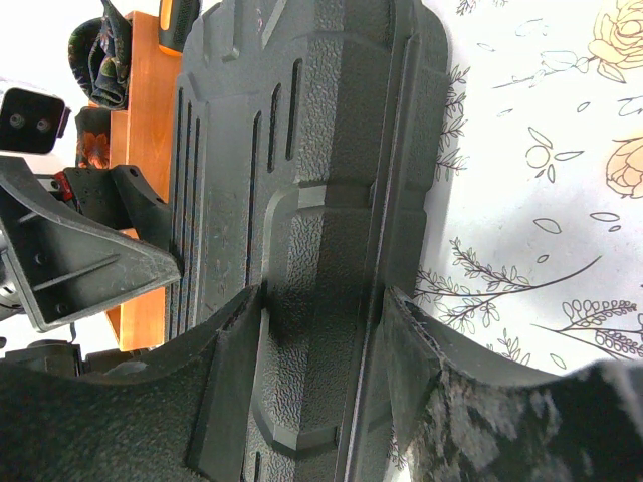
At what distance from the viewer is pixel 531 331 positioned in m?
0.134

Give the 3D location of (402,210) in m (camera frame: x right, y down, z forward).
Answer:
(0.028, -0.013, 0.145)

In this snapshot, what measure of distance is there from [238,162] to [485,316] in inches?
4.51

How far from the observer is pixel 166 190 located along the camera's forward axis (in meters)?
0.410

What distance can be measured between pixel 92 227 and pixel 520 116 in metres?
0.210

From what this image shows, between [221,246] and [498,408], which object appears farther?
[221,246]

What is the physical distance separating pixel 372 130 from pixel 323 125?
0.66 inches

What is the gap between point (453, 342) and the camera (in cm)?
8.9

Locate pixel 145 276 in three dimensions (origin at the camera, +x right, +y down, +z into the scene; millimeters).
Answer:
(-97, 17, 212)

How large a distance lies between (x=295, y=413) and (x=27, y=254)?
17.6 centimetres

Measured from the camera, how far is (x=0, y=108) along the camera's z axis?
0.238 m

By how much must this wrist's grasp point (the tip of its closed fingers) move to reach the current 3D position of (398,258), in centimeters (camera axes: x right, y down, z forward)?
(2.9, -1.4, 0.1)

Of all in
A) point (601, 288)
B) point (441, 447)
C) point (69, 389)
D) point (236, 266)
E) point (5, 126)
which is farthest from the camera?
point (5, 126)

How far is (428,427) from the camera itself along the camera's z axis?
0.257 feet

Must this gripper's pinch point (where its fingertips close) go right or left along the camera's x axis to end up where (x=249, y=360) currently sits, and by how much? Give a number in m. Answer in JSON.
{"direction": "left", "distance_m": 0.021}

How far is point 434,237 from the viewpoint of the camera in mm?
163

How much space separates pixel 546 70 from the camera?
0.127 meters

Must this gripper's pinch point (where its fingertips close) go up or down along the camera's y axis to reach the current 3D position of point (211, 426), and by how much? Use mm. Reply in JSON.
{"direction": "down", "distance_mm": 17}

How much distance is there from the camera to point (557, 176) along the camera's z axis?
4.94 inches

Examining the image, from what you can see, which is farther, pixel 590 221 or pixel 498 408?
pixel 590 221

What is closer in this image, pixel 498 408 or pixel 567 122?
pixel 498 408

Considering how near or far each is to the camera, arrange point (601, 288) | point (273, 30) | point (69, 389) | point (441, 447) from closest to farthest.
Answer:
1. point (69, 389)
2. point (441, 447)
3. point (601, 288)
4. point (273, 30)

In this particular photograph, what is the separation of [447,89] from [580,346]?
0.101 m

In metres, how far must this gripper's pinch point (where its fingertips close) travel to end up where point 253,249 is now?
0.032

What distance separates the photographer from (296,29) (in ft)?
0.411

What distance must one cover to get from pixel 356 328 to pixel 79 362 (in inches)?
18.84

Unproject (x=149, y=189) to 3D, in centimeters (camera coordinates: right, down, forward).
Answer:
(-13.8, -4.4, 30.8)
